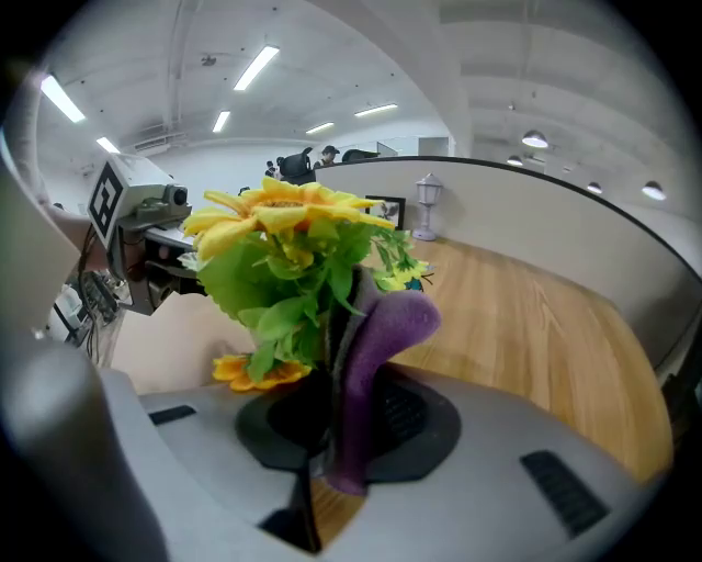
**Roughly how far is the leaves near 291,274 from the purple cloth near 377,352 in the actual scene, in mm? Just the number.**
62

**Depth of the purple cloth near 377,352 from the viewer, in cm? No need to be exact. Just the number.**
8

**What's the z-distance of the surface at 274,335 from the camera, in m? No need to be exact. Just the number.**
0.08

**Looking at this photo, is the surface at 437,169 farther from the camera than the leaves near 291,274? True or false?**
true

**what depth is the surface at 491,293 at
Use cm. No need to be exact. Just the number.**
24

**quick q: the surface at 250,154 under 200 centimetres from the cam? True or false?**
false

